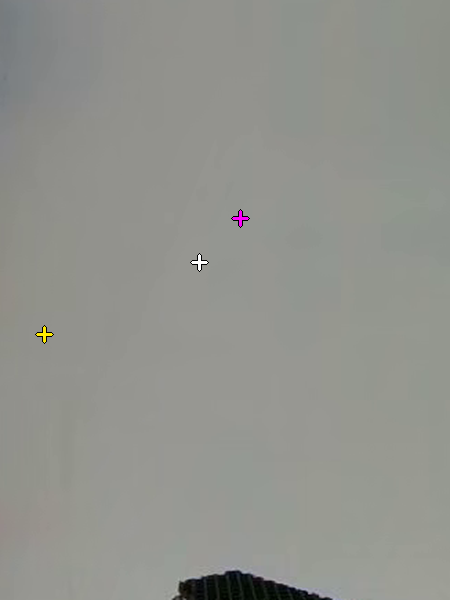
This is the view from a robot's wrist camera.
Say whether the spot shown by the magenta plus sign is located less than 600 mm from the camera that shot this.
yes
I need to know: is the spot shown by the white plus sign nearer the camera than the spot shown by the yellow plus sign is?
yes
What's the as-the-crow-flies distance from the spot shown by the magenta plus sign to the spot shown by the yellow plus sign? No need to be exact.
172 mm
